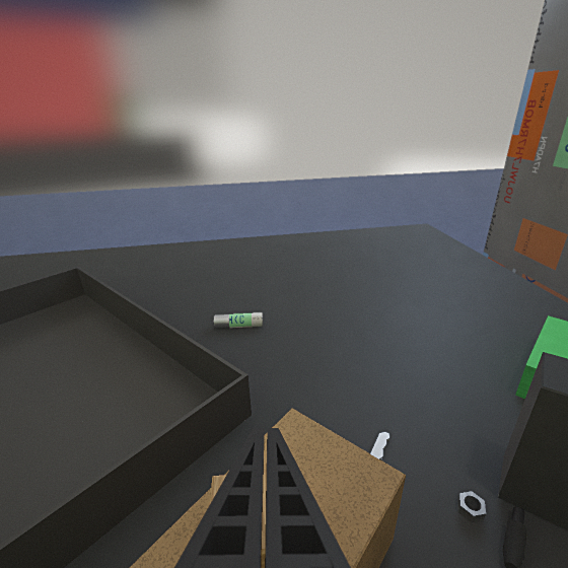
Input: Is it more than 30 centimetres from the camera to the battery at (237, 321)?
Output: Yes.
Input: Is it more than 50 centimetres from the camera to the tray at (96, 412)?
Output: No.
Input: Is it more than 20 centimetres from the camera to the point at (387, 352)?
Output: Yes.
